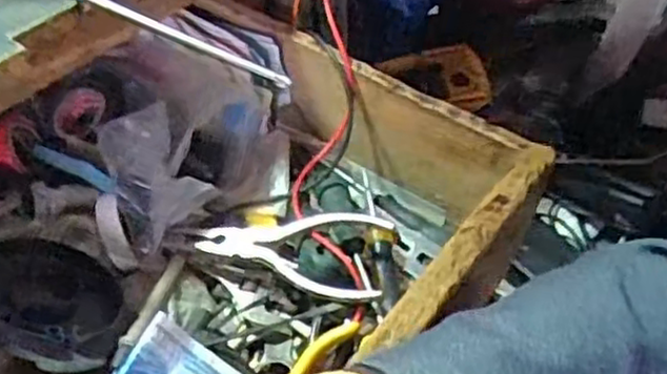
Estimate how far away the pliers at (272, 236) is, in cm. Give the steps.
Edge pixels: (195, 236), (393, 236)
Physical size across the view ≈ 12.7 cm
Apparent size = 393 - 195 = 198 px
Focal length ≈ 770 px
Depth = focal length · physical size / apparent size = 770 · 12.7 / 198 = 49.4 cm
